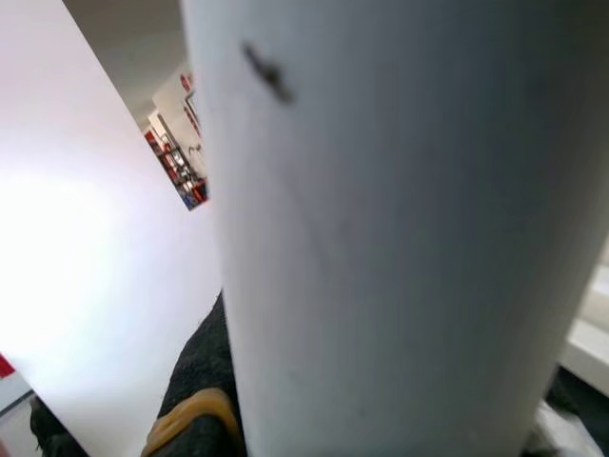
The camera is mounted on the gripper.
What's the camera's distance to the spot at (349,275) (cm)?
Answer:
Somewhere near 5.1 cm.
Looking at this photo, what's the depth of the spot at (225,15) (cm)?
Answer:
Its depth is about 4.6 cm.
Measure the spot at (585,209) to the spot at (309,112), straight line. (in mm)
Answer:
About 38 mm, straight-line.
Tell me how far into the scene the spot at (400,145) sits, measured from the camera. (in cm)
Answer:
Roughly 4.2 cm from the viewpoint.
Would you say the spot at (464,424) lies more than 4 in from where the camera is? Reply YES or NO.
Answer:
NO
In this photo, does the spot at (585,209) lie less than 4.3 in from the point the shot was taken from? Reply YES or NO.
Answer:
YES
